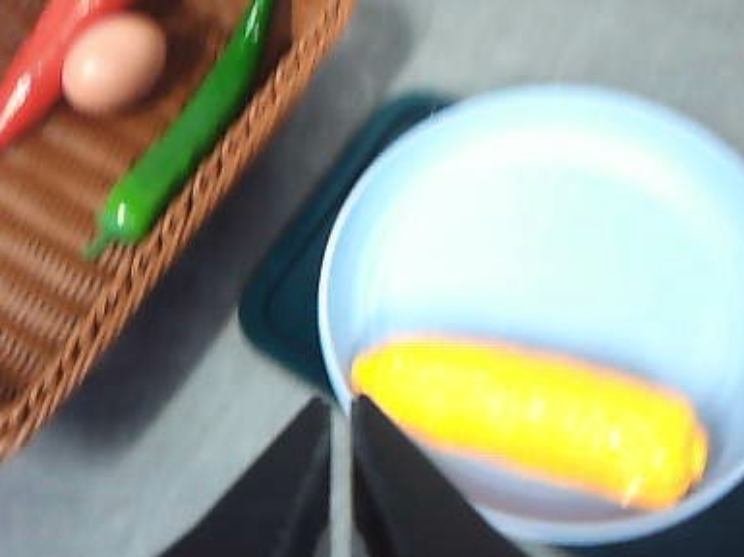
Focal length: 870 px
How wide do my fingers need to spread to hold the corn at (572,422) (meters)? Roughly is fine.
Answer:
0.05 m or so.
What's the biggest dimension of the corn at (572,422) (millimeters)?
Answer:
That's around 137 mm.
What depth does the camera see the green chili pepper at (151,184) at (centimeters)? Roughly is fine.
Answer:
Somewhere near 41 cm.
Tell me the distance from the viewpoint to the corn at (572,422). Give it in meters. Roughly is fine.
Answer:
Roughly 0.32 m.
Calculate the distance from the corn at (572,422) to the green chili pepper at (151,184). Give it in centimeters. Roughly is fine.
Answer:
Approximately 22 cm.
